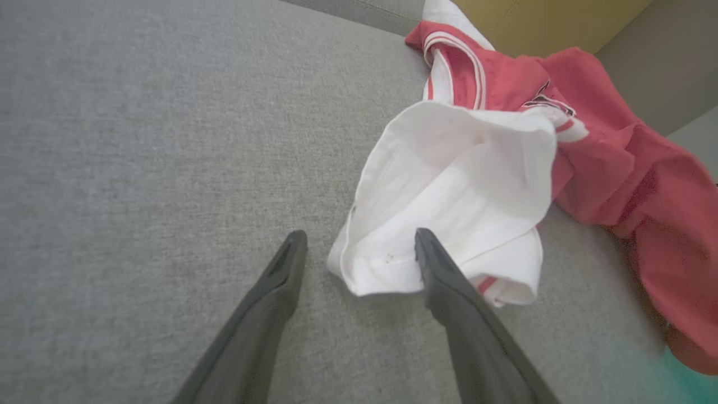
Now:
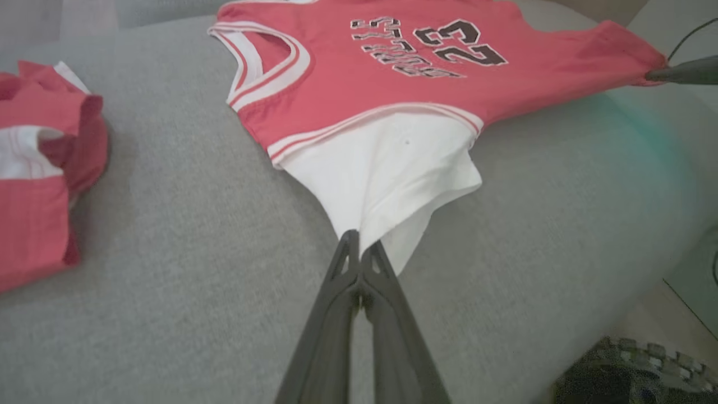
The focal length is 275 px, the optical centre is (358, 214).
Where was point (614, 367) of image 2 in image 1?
out of view
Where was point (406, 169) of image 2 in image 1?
moved
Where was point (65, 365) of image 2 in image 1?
out of view
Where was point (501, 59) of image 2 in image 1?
hidden
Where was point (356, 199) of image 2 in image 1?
moved
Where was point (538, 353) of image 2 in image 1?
out of view
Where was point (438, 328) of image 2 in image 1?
out of view
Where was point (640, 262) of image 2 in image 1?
out of view
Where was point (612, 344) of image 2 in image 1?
out of view
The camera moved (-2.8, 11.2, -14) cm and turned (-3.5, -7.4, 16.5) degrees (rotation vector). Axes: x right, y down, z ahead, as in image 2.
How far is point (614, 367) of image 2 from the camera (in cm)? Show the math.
In image 1: out of view, so can't triangulate
Depth: about 39.4 cm
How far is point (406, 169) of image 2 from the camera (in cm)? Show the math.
In image 1: it moved, so can't triangulate
Depth: about 13.9 cm
